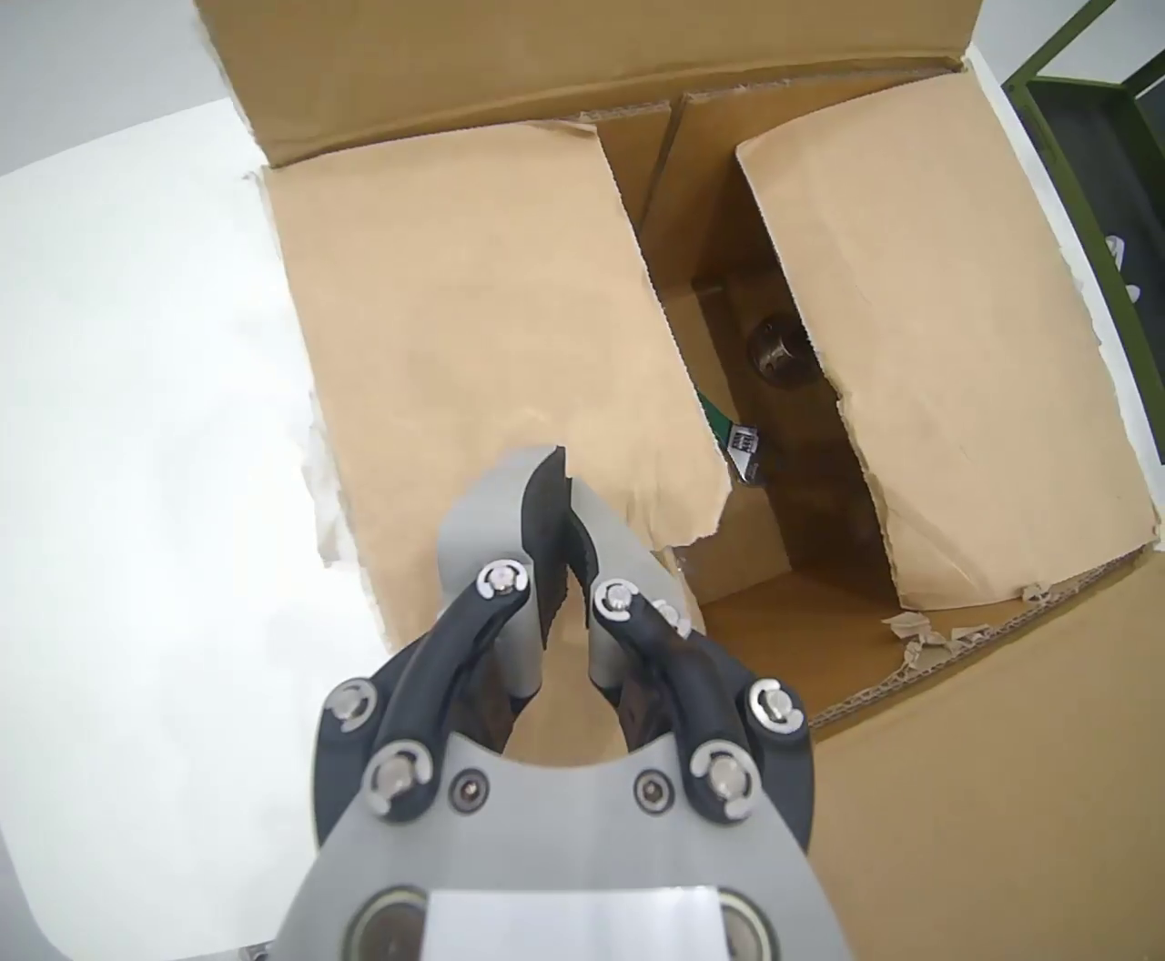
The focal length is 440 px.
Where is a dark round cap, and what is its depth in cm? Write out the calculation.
Location: (772, 353)
Edges: (768, 318), (794, 388)
Size in the image = √((794 − 768)² + (388 − 318)²) = 75 px
True size ≈ 5.5 cm
Distance from the camera = focal length × true size / size in the image = 440 × 5.5 / 75 = 32.3 cm
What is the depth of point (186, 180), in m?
0.29
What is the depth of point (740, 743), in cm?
6.3
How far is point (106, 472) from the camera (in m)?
0.27
